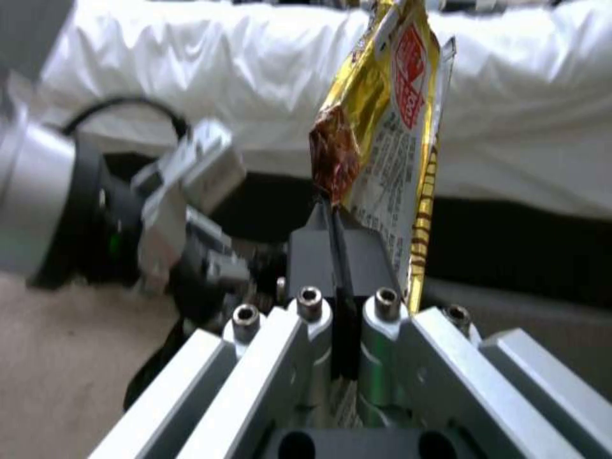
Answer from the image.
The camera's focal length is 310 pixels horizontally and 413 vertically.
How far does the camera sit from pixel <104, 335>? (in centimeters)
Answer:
~64cm.
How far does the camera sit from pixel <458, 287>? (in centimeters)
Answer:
~54cm.
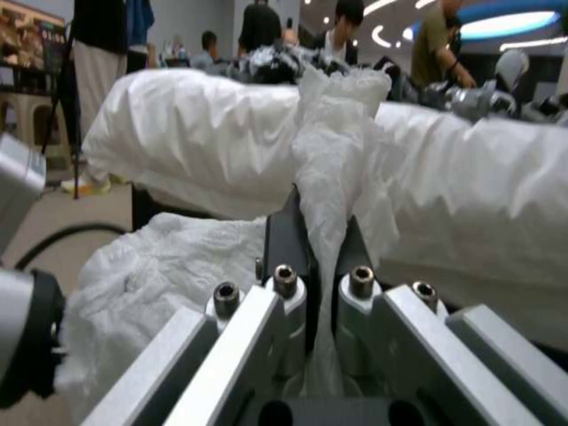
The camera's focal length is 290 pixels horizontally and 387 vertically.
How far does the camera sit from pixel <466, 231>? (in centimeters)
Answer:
~36cm.
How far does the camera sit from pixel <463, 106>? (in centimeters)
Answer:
~41cm.
